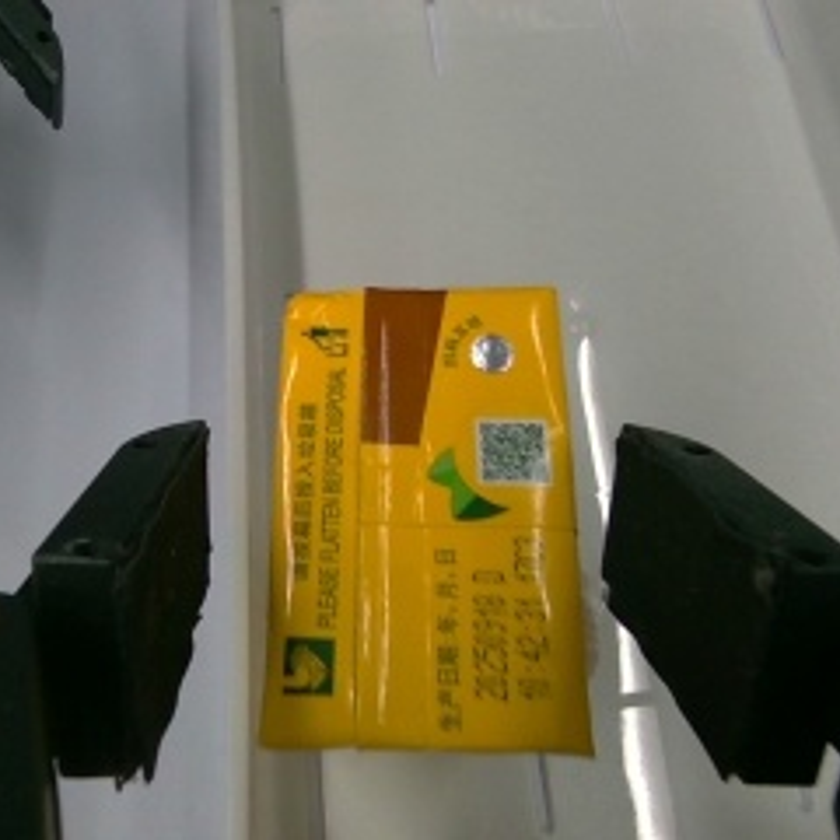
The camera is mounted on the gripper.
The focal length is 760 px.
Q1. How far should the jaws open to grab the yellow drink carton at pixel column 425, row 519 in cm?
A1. 3.9 cm.

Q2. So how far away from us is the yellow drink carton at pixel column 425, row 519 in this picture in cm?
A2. 9.9 cm.

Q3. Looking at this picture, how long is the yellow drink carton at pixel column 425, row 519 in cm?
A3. 6.2 cm.

